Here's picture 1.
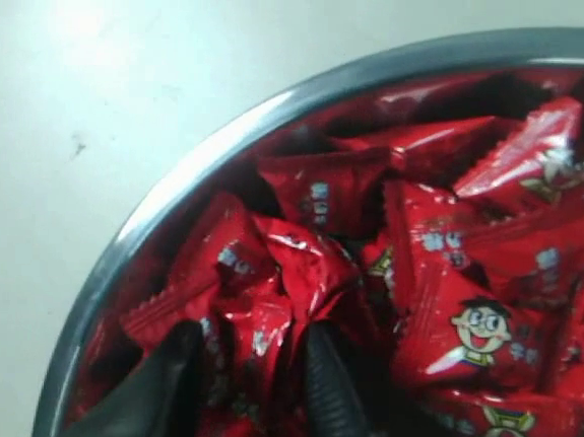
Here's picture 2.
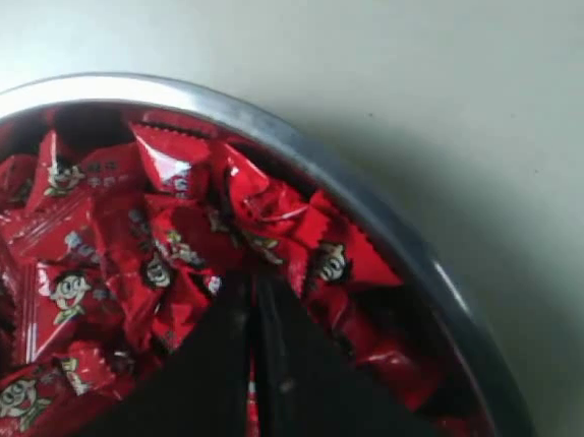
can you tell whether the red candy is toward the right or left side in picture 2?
Left.
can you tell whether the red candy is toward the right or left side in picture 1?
Right.
